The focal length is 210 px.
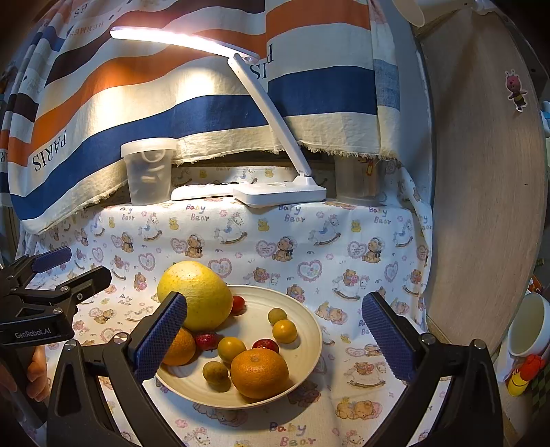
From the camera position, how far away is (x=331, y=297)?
11.31 inches

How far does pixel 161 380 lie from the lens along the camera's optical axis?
124 millimetres

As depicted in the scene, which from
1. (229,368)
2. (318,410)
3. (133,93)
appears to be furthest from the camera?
(133,93)

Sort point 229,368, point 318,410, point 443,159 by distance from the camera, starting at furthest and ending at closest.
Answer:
1. point 443,159
2. point 229,368
3. point 318,410

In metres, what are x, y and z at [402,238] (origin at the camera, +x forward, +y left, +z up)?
(0.283, -0.197, -0.010)

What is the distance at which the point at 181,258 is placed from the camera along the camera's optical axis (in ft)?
0.98

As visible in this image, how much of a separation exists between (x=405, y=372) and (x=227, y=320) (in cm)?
23.5

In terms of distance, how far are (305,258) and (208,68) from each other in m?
0.35

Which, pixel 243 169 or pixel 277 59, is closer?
pixel 277 59

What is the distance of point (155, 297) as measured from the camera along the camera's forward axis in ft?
0.96

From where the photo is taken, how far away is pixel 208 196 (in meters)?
0.33

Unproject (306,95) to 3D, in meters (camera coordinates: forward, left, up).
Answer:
(0.230, -0.040, 0.177)

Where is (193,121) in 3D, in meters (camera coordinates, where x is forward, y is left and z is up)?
(0.290, 0.132, 0.180)

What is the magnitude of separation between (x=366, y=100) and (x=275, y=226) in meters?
0.20

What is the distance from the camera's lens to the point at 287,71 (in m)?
0.23

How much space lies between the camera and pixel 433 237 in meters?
0.26

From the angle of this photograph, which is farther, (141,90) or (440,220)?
(141,90)

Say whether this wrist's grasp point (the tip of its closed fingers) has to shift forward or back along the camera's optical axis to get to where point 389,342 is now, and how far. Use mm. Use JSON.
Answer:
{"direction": "back", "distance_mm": 58}

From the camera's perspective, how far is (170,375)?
0.490 ft

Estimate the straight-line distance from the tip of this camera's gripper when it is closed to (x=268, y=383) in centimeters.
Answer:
8.0

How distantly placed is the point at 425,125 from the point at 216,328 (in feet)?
1.42

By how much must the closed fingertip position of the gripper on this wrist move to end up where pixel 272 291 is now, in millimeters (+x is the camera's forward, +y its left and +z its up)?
(158, 5, -46)

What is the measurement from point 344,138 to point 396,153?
65mm

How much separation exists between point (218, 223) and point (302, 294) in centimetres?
15.7

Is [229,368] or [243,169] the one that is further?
[243,169]

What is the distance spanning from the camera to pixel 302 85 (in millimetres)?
226

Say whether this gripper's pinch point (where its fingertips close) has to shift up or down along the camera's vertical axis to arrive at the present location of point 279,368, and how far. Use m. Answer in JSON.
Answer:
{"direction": "down", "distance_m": 0.072}
